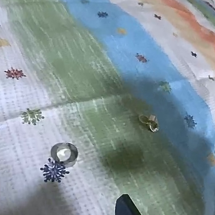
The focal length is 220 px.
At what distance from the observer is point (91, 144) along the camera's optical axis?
208 mm

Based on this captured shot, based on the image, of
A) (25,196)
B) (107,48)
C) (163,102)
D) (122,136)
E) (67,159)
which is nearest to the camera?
(25,196)

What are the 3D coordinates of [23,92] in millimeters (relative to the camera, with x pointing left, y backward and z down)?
(85, -216, -17)

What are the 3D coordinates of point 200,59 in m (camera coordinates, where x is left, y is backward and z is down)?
(-0.192, -0.415, -0.100)

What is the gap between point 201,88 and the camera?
1.140 ft

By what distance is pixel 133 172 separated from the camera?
20.7 cm

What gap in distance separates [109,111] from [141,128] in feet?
0.13

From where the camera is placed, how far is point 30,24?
29.6 centimetres

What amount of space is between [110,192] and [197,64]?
0.31 metres

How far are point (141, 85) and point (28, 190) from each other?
0.634ft

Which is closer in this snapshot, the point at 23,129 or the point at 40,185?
the point at 40,185

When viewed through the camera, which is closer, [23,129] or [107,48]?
[23,129]

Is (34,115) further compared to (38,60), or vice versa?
(38,60)

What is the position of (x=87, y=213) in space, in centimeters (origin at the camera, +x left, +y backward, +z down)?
(1.4, -16.5, 8.5)

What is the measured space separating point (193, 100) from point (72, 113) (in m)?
0.19

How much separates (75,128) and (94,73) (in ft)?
0.28

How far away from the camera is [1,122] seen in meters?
0.19

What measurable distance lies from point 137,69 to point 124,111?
8.5cm

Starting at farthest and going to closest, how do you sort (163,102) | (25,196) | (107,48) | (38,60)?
1. (107,48)
2. (163,102)
3. (38,60)
4. (25,196)

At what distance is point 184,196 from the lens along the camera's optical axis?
0.695ft

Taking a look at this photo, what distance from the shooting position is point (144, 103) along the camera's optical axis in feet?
0.89

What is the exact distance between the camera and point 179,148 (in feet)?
0.82

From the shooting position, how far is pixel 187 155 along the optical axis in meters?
0.25
